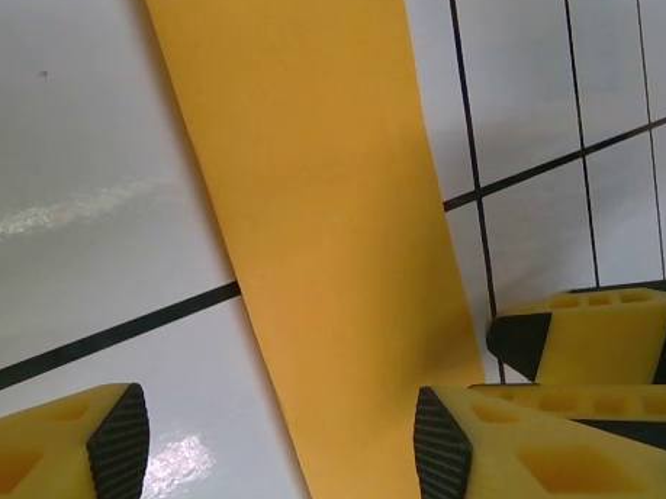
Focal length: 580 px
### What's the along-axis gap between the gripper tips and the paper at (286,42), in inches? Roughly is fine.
Approximately 4 in.

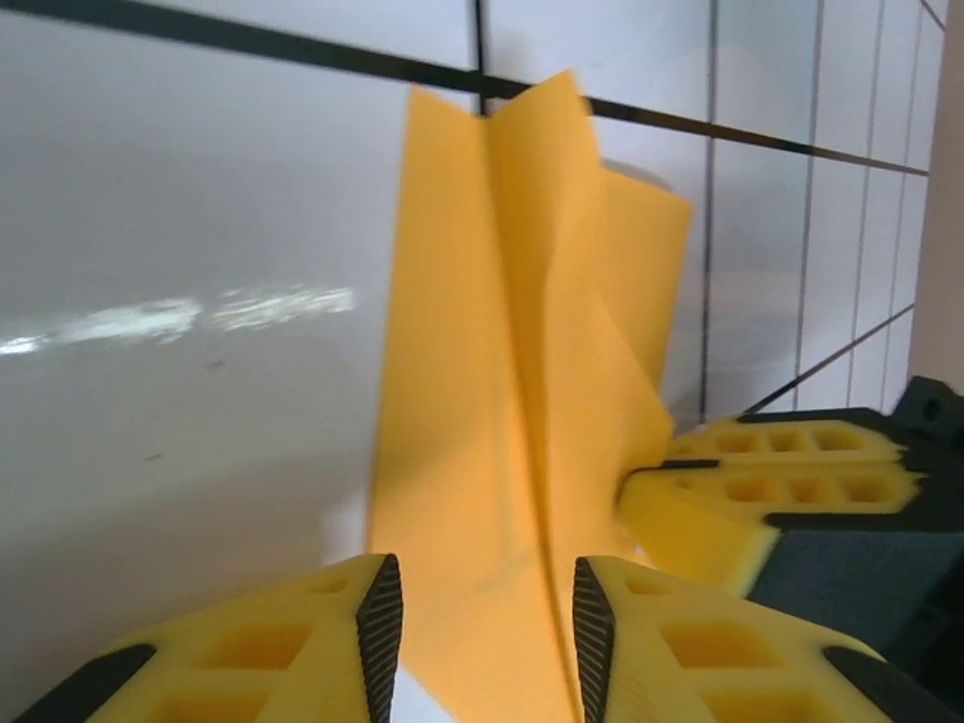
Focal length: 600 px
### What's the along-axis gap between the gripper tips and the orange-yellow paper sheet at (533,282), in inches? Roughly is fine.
Approximately 2 in.

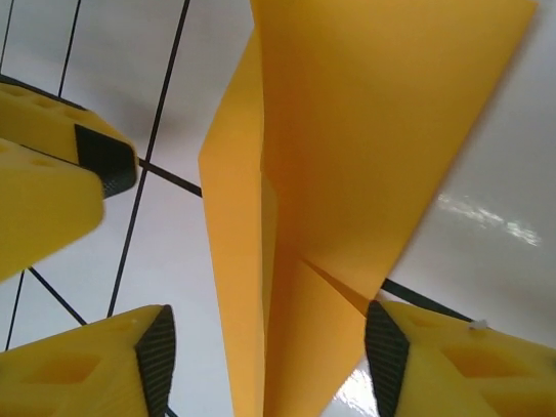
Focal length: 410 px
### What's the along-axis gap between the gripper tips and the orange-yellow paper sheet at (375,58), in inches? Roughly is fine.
Approximately 3 in.

